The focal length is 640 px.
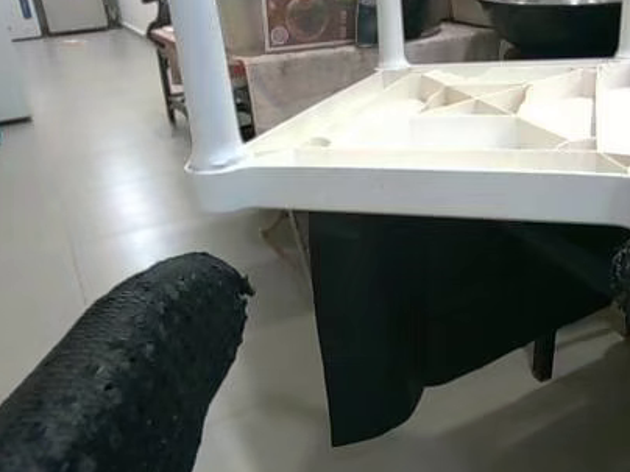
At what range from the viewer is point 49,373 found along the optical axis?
69 mm

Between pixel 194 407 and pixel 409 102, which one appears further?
pixel 409 102

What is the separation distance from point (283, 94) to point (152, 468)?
119.9cm

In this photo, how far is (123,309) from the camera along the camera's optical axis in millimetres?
79

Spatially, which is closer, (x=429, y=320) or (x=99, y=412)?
(x=99, y=412)

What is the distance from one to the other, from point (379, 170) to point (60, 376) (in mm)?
400

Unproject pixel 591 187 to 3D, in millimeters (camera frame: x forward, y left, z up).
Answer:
(392, -177, 31)

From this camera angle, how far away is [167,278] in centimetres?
8.7

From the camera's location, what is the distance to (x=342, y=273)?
0.874m

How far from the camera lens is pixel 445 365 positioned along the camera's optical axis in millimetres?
948

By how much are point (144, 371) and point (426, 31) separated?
142.8 centimetres

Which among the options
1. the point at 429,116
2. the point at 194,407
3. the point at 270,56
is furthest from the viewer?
the point at 270,56

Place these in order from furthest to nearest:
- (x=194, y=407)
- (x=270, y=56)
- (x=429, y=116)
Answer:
(x=270, y=56), (x=429, y=116), (x=194, y=407)

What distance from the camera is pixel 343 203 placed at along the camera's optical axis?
48.0 centimetres

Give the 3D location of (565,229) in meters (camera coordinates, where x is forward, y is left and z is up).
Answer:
(0.474, -0.193, 0.005)

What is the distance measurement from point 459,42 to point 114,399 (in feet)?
4.599

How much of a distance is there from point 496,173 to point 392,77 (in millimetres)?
479

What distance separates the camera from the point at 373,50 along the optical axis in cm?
128.2

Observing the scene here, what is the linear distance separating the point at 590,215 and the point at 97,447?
15.32 inches

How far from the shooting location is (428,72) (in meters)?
0.844

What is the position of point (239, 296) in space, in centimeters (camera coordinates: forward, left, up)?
(10.6, 1.2, -1.0)

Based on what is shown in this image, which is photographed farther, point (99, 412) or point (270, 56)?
point (270, 56)

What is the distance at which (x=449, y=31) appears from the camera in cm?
141.0
